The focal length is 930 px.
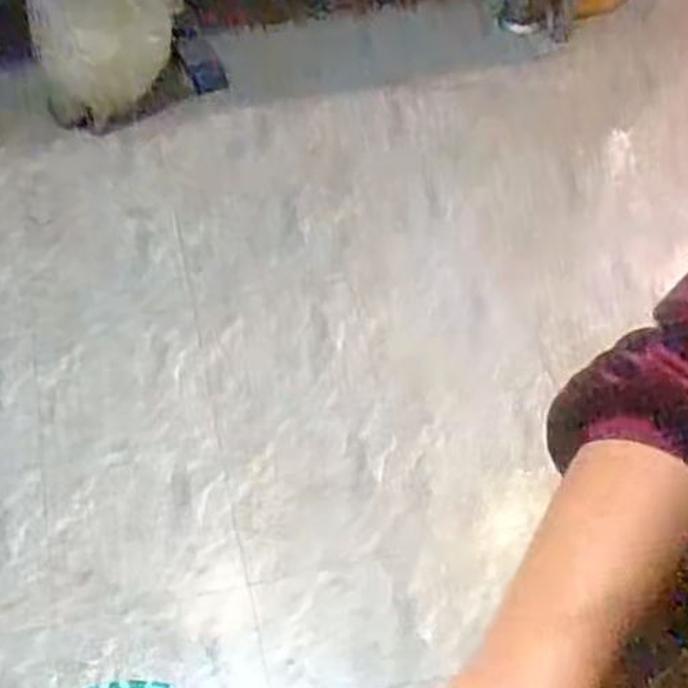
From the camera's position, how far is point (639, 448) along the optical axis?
33.4cm

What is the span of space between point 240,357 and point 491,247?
18.80 inches

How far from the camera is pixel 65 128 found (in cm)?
202.2

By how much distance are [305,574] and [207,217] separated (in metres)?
0.66

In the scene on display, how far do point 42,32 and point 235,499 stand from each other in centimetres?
101.0

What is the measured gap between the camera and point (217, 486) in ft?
4.74

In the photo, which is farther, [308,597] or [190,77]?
[190,77]

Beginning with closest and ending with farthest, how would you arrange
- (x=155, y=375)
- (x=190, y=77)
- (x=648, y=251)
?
(x=155, y=375) → (x=648, y=251) → (x=190, y=77)

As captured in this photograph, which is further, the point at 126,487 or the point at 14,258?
the point at 14,258

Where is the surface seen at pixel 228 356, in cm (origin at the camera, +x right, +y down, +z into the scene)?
(-19.2, 2.3, 154.9)

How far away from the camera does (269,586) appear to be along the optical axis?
1321 millimetres

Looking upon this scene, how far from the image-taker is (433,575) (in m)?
1.36

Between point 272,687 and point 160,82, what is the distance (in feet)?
4.18

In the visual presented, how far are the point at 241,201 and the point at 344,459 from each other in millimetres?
496

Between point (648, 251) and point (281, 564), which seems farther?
point (648, 251)

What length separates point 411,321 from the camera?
1660mm

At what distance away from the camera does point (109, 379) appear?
1550 millimetres

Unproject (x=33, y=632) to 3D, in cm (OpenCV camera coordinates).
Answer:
(-46.2, 42.6, 132.4)

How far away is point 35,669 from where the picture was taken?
4.160ft

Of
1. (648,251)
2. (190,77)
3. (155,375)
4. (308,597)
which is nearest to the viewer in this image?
(308,597)

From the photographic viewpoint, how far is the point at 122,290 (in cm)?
160.9

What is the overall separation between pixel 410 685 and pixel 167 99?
4.300 ft

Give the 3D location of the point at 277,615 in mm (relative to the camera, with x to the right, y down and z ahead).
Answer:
(-97, 395, 1310)
